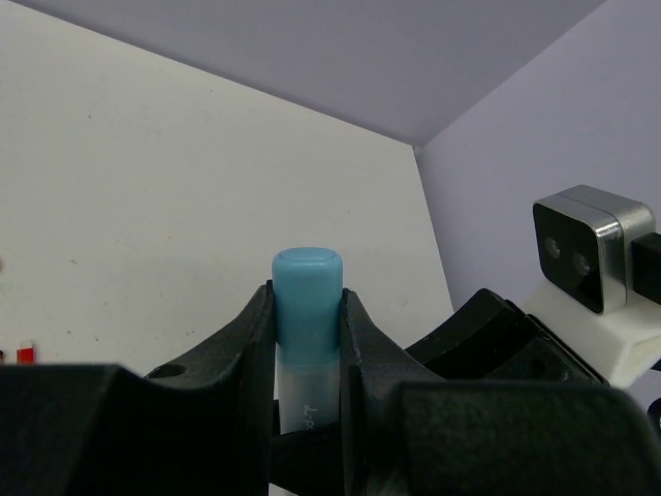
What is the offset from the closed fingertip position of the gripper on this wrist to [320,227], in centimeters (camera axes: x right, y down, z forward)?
(-0.7, -5.4, 49.4)

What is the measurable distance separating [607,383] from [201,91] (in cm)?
62.7

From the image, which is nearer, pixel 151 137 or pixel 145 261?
pixel 145 261

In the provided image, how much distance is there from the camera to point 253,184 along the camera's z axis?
602 millimetres

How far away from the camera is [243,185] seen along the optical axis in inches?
23.23

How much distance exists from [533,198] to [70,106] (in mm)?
700

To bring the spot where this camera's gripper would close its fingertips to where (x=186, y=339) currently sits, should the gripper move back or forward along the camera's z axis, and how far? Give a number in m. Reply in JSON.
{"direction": "forward", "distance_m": 0.313}

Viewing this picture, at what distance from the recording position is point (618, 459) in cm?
3.0

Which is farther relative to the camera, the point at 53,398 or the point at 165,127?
the point at 165,127

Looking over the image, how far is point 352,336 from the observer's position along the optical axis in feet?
0.321

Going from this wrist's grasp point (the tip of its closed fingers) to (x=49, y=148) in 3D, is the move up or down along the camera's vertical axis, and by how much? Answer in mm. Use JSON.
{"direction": "up", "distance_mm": 135}

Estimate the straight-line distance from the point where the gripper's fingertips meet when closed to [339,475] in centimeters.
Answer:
7.0

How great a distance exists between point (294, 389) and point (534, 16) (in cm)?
71.6

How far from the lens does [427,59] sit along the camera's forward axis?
2.226ft

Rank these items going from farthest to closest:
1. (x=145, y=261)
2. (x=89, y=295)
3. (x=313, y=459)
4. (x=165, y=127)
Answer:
(x=165, y=127) → (x=145, y=261) → (x=89, y=295) → (x=313, y=459)

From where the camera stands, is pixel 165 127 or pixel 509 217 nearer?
pixel 165 127

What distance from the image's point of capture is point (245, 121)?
64.1 cm

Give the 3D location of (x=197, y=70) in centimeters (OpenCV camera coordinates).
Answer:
(-20.4, -28.0, 62.5)

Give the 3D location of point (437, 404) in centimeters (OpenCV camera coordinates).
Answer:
(0.9, 1.3, 3.3)

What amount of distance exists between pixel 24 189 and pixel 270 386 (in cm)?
45.3

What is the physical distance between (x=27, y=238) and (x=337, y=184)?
447 mm

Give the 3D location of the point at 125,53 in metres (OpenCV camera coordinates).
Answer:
(-0.287, -0.278, 0.563)

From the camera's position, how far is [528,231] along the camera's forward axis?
0.687 metres

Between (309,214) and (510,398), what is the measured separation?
2.012 feet

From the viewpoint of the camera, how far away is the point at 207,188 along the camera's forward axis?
0.554 m

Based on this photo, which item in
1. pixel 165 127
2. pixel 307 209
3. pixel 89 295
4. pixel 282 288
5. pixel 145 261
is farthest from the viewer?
pixel 307 209

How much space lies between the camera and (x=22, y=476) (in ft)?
0.095
